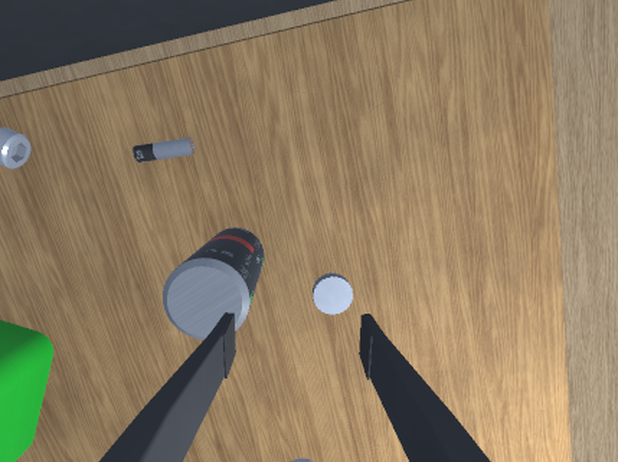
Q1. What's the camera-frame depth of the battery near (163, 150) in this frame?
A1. roughly 12.3 in

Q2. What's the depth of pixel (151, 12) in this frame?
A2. roughly 36.3 in

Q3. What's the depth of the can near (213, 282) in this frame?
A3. roughly 8.3 in

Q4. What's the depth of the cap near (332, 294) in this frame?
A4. roughly 13.5 in

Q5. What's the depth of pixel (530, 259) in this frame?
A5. roughly 14.2 in

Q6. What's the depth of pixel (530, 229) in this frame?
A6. roughly 14.0 in

